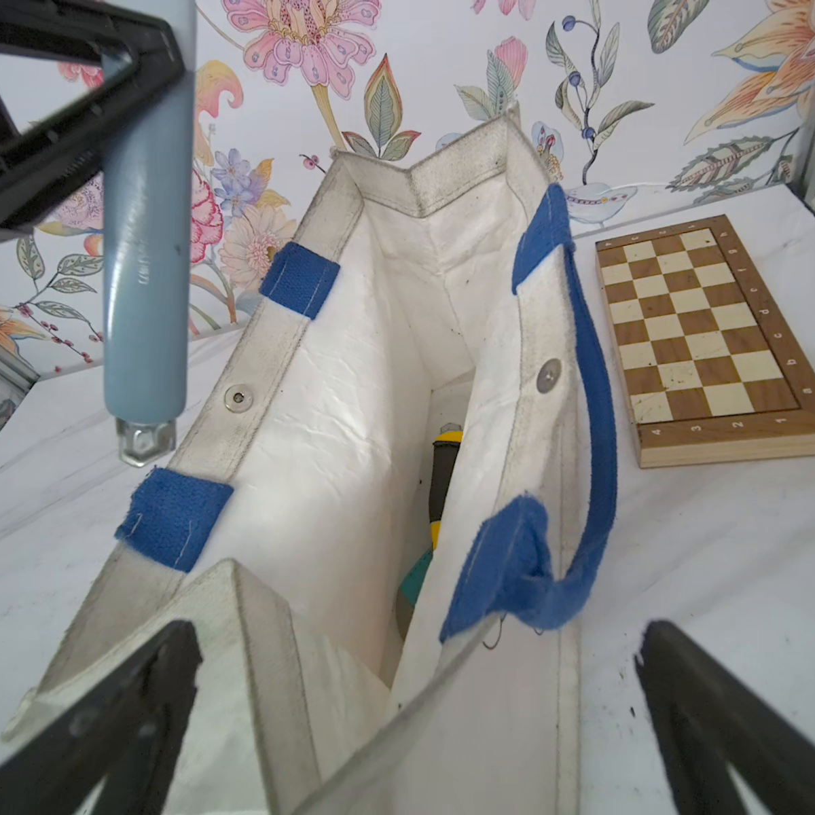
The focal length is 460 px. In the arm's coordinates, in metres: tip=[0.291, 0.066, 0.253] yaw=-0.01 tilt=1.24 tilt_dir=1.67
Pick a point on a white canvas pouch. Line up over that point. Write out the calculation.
White canvas pouch: pixel (420, 320)
Where the gripper would land: (546, 775)
Offset right in the picture ≈ -0.035 m
Offset up in the picture ≈ 0.245 m
Picture right, in the arm's axes = (cos(yaw), sin(yaw)) = (cos(-0.01), sin(-0.01)) = (1.000, -0.010)
Picture up, in the arm's axes = (-sin(yaw), cos(yaw)) = (0.010, 1.000)
Move = offset right * picture right + offset up * picture up = -0.035 * (1.000, -0.010) + 0.245 * (0.010, 1.000) = (-0.033, 0.245) m
Target = tip + move = (0.291, 0.066) + (-0.033, 0.245) = (0.258, 0.311) m
Distance to move = sqrt((-0.033)^2 + 0.245^2) = 0.247 m
Already lined up (within 0.02 m)? 0.247 >= 0.02, so no
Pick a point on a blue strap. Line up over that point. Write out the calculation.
Blue strap: pixel (175, 511)
Where the gripper would land: (546, 775)
Offset right in the picture ≈ -0.125 m
Offset up in the picture ≈ 0.073 m
Picture right, in the arm's axes = (cos(yaw), sin(yaw)) = (cos(-0.01), sin(-0.01)) = (1.000, -0.010)
Picture up, in the arm's axes = (-sin(yaw), cos(yaw)) = (0.010, 1.000)
Move = offset right * picture right + offset up * picture up = -0.125 * (1.000, -0.010) + 0.073 * (0.010, 1.000) = (-0.124, 0.074) m
Target = tip + move = (0.291, 0.066) + (-0.124, 0.074) = (0.167, 0.140) m
Distance to move = sqrt((-0.124)^2 + 0.074^2) = 0.144 m
Already lined up (within 0.02 m)? 0.144 >= 0.02, so no
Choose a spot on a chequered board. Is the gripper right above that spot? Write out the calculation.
Chequered board: pixel (710, 354)
Where the gripper would land: (546, 775)
Offset right in the picture ≈ 0.174 m
Offset up in the picture ≈ 0.239 m
Picture right, in the arm's axes = (cos(yaw), sin(yaw)) = (cos(-0.01), sin(-0.01)) = (1.000, -0.010)
Picture up, in the arm's axes = (-sin(yaw), cos(yaw)) = (0.010, 1.000)
Move = offset right * picture right + offset up * picture up = 0.174 * (1.000, -0.010) + 0.239 * (0.010, 1.000) = (0.176, 0.237) m
Target = tip + move = (0.291, 0.066) + (0.176, 0.237) = (0.467, 0.303) m
Distance to move = sqrt(0.176^2 + 0.237^2) = 0.295 m
Lined up (within 0.02 m)? 0.295 >= 0.02, so no
